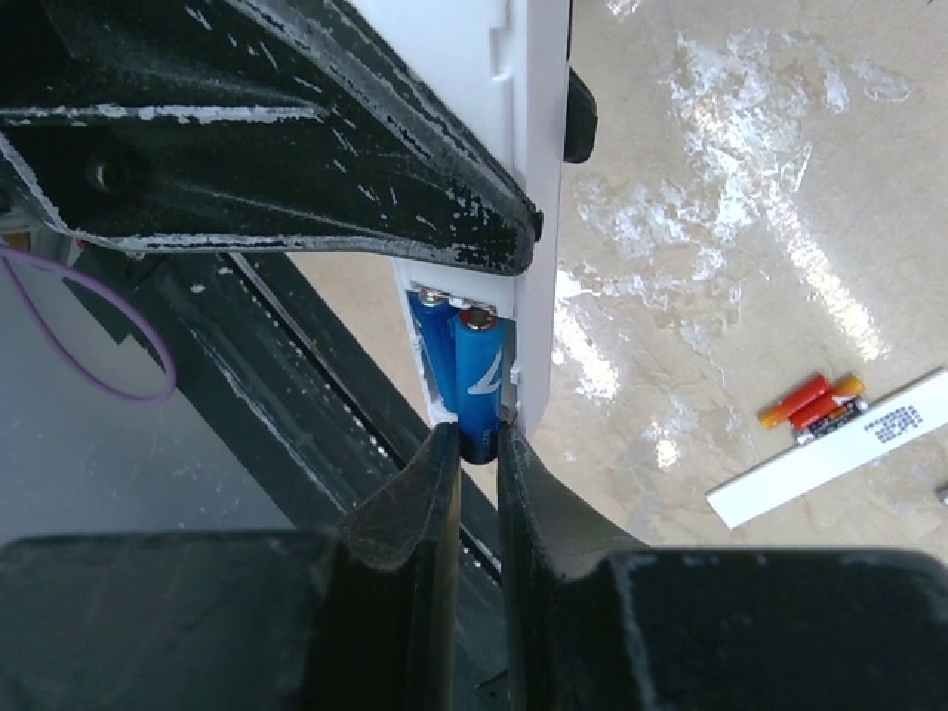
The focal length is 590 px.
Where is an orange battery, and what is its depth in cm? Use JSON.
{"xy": [818, 385], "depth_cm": 33.0}
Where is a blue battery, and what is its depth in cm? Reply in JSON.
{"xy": [479, 329], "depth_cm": 12.0}
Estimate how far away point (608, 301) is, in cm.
35.4
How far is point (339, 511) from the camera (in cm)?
45.2
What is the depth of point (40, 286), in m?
0.459
